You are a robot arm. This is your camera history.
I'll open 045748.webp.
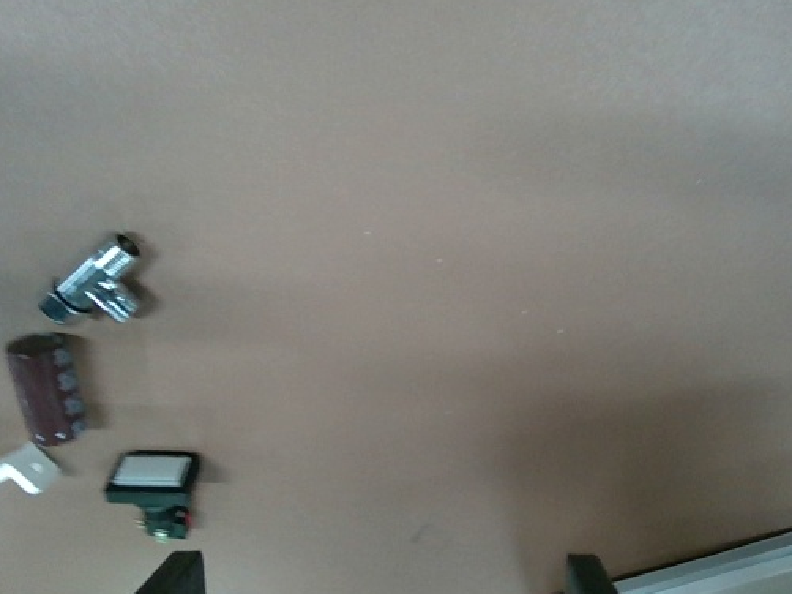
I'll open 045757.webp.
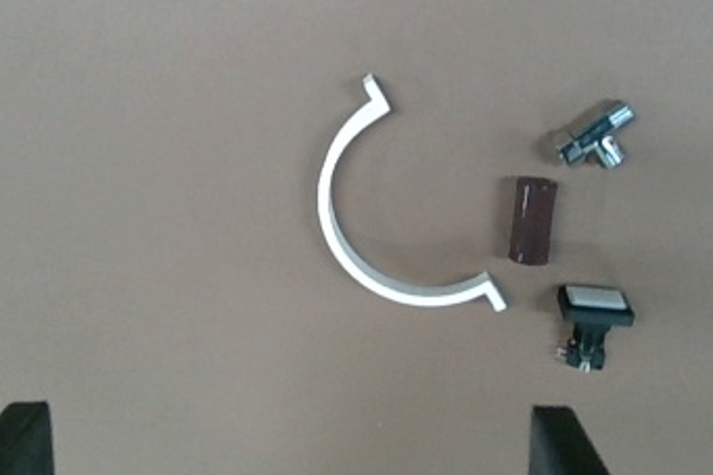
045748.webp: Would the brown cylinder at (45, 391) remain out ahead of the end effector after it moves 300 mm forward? Nope
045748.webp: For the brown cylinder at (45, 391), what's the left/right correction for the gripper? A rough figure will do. Should be 204 mm to the left.
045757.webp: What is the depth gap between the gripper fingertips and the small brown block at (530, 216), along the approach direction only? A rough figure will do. Around 422 mm forward.
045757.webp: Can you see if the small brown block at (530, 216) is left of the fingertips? Nope
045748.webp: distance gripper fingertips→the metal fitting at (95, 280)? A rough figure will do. Estimated at 248 mm.
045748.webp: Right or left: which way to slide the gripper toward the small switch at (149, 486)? That's left.
